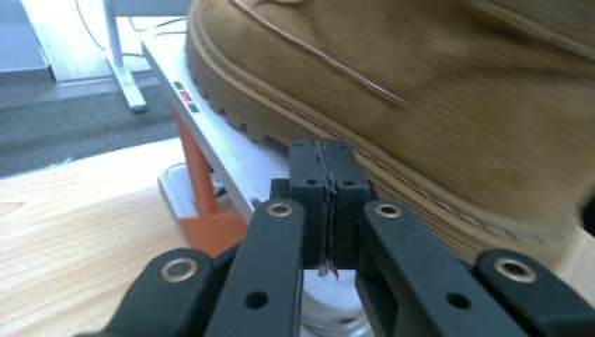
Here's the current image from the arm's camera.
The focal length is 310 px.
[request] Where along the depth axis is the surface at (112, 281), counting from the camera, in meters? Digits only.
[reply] 0.266
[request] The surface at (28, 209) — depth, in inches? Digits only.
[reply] 11.5
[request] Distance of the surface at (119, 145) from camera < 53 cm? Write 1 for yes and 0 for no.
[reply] 0
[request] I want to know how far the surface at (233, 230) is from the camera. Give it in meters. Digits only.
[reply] 0.215
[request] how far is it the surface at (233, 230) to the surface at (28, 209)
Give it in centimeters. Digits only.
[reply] 22.8
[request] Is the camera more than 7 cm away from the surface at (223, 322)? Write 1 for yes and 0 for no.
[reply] 0
